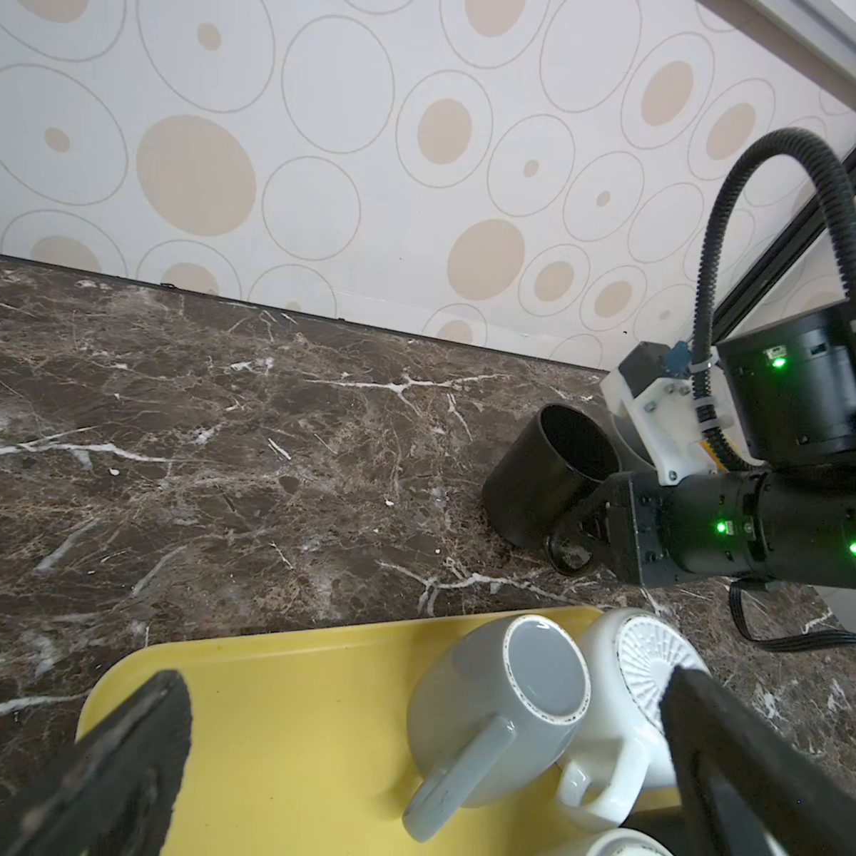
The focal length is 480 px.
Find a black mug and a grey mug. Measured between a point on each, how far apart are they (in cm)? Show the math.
Black mug: pixel (526, 497), depth ~ 40.1 cm
Grey mug: pixel (498, 702), depth ~ 23.8 cm
Difference across the image ~ 8.8 cm
Depth difference = 40.1 - 23.8 = 16.3 cm
Straight-line distance = sqrt(difference across the image**2 + depth difference**2) = sqrt(8.8**2 + 16.3**2) = 18.5 cm
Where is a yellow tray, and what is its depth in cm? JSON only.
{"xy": [302, 777], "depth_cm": 26.5}
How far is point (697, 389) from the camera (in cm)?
29.2
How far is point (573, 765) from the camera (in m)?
0.29
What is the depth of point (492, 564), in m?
0.42
